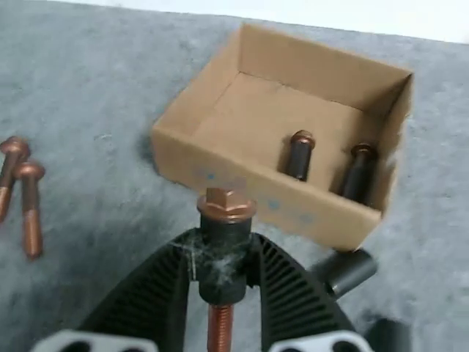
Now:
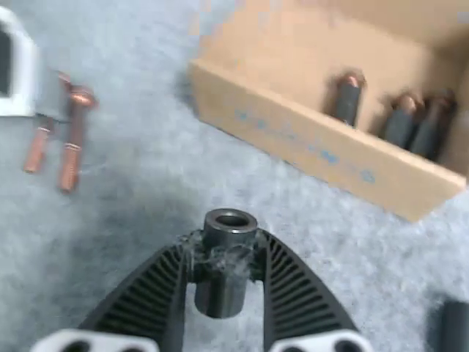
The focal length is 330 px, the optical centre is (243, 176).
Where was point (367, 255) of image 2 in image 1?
hidden
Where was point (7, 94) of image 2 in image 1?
out of view
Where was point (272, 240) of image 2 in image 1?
on the gripper
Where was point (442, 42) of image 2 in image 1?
[362, 103]
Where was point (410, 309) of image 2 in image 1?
hidden
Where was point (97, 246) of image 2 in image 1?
[58, 295]
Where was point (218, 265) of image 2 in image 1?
moved
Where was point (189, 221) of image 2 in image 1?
hidden
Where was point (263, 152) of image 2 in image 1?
hidden
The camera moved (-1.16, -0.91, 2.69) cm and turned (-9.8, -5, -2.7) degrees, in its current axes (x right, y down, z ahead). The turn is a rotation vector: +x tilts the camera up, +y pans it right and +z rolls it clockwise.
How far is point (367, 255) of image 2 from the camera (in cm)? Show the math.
In image 1: hidden, so can't triangulate
Estimated depth ≈ 18.8 cm
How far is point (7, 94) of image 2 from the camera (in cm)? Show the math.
In image 1: out of view, so can't triangulate
Estimated depth ≈ 17.1 cm
